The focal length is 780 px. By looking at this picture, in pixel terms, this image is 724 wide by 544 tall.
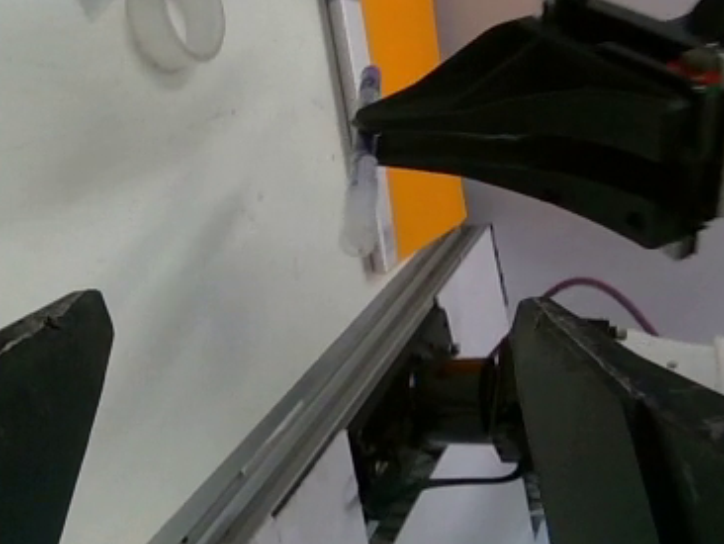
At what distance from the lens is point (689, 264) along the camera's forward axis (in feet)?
2.529

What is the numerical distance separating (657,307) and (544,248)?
0.126m

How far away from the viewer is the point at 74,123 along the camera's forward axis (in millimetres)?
301

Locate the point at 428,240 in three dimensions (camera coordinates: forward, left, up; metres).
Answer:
(0.642, -0.054, 0.027)

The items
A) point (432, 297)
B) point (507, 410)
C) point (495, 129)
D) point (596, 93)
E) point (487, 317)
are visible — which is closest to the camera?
point (596, 93)

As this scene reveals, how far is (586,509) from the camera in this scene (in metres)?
0.107

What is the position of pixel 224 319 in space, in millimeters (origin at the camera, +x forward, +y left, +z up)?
(384, 68, -23)

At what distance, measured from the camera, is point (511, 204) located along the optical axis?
0.808m

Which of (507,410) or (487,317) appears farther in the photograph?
(487,317)

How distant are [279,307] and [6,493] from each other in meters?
0.327

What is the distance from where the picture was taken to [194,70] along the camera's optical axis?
0.376 meters

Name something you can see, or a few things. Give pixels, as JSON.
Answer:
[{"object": "clear tape ring", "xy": [177, 12]}]

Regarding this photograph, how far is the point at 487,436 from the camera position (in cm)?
54.4

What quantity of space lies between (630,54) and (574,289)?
0.578 meters

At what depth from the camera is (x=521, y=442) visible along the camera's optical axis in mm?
526

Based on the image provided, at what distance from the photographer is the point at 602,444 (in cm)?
10.0

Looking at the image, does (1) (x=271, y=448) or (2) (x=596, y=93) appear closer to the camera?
(2) (x=596, y=93)

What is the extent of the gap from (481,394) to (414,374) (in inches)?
2.17
